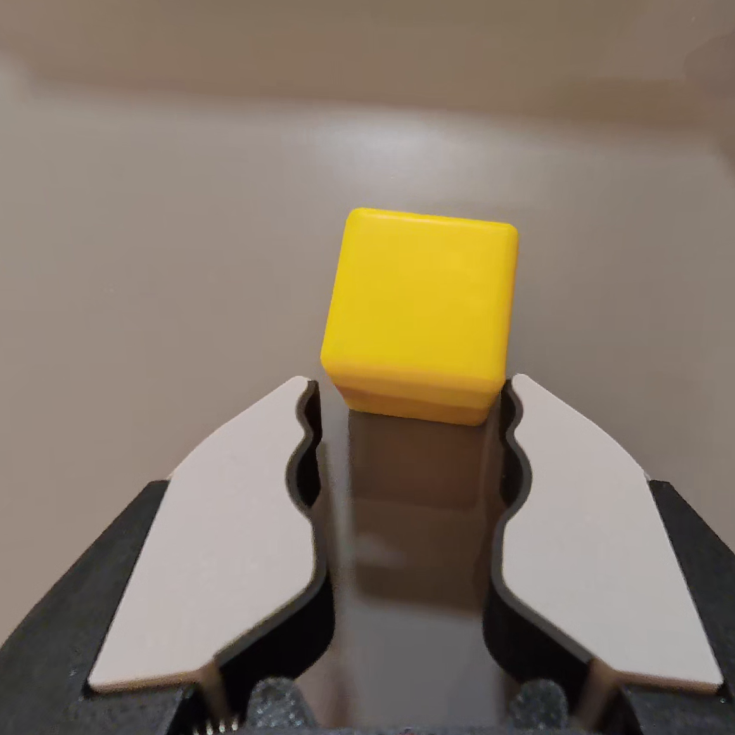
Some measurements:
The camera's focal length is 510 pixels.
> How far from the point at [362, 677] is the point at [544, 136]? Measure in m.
0.18
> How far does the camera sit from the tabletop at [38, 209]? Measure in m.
0.19
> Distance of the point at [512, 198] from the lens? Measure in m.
0.17
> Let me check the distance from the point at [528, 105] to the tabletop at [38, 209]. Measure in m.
0.17
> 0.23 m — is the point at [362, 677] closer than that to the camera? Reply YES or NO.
YES
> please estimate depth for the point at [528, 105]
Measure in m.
0.18
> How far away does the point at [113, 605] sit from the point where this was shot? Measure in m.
0.07
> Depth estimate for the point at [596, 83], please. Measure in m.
0.18
